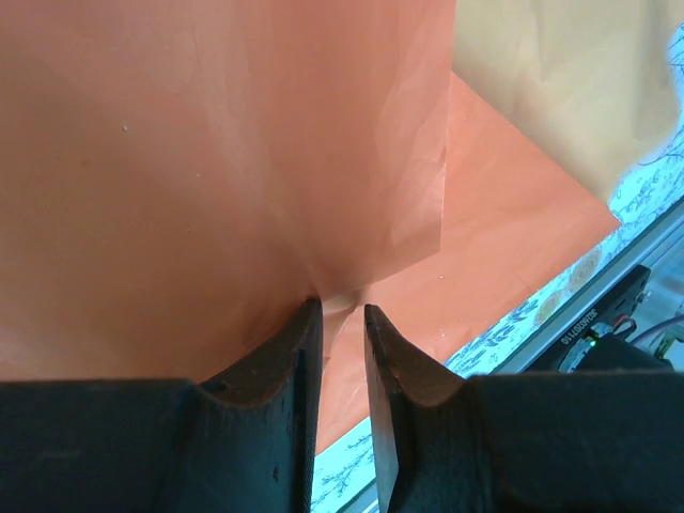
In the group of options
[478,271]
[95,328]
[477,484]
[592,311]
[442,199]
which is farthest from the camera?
[592,311]

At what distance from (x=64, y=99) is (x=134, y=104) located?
1.3 centimetres

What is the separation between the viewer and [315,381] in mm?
129

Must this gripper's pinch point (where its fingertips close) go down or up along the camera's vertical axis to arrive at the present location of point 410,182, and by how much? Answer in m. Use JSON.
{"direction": "up", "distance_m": 0.045}

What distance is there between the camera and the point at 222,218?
114mm

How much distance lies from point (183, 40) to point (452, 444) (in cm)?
9.3

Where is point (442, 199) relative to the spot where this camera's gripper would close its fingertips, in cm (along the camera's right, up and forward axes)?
(4.0, 4.1, 1.4)

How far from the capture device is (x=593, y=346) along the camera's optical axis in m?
0.345

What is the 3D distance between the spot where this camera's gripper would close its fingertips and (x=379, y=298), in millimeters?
23

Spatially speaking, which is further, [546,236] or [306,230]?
[546,236]

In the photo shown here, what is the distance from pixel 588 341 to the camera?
0.345 meters

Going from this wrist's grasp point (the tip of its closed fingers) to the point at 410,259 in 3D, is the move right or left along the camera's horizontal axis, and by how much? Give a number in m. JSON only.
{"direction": "right", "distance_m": 0.027}

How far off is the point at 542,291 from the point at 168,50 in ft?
0.844

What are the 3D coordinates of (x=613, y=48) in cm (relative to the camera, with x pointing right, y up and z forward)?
(12.4, 9.4, 18.6)

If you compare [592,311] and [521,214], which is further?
[592,311]

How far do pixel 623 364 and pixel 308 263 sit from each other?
1.022ft

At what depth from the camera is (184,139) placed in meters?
0.099

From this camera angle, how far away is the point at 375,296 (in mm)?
165

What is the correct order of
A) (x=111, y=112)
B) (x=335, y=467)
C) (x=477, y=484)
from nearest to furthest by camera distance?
1. (x=477, y=484)
2. (x=111, y=112)
3. (x=335, y=467)

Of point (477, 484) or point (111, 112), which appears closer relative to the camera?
point (477, 484)

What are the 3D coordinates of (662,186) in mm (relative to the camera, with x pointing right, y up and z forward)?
(243, 53, 310)

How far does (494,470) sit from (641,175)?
0.320 m

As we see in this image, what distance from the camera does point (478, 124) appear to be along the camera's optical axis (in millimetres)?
155

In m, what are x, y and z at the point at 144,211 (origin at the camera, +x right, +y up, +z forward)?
(-0.048, 0.011, 0.102)

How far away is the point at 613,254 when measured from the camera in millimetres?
323

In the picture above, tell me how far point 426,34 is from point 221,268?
0.302ft

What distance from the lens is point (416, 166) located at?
146 mm
